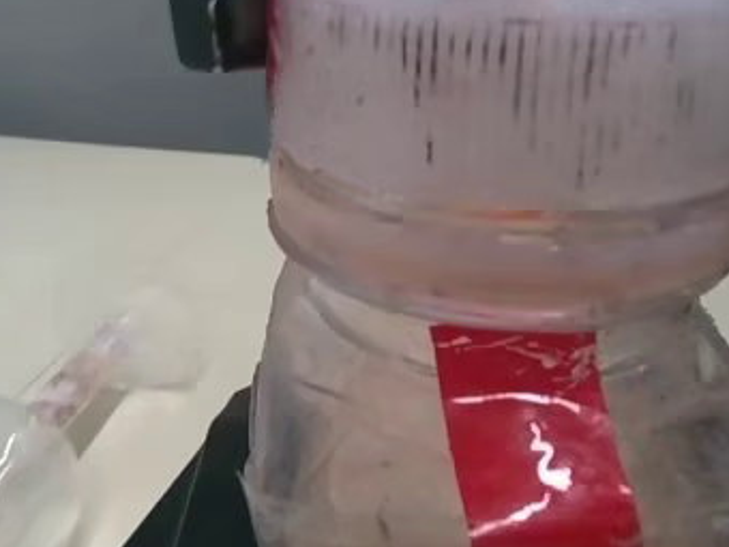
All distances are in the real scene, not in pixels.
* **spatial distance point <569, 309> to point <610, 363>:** 0.005 m
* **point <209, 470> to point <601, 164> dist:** 0.041 m
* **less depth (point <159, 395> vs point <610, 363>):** point <610, 363>
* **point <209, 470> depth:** 0.073 m
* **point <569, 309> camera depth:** 0.060 m
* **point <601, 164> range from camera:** 0.057 m
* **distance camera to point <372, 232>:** 0.061 m
